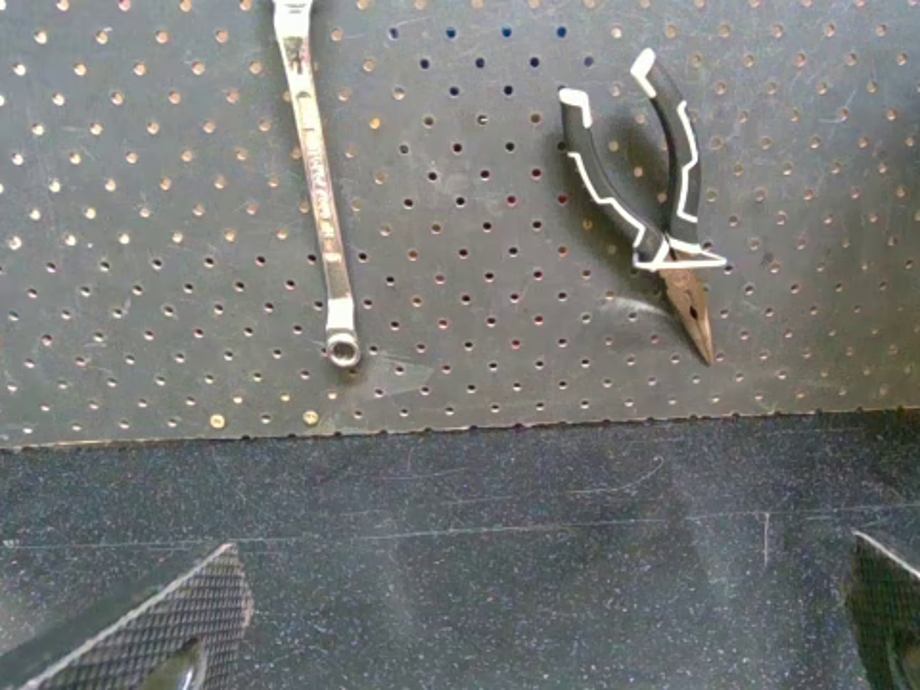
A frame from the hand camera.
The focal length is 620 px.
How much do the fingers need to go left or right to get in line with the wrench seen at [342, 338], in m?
left by 0.112 m

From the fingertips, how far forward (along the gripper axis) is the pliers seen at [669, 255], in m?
0.234 m

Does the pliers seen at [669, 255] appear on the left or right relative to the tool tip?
right

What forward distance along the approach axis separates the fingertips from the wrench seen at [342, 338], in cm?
21.3 cm

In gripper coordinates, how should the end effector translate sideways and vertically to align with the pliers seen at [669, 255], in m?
right by 0.055 m, down by 0.025 m

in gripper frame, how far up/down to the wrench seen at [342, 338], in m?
down by 0.066 m

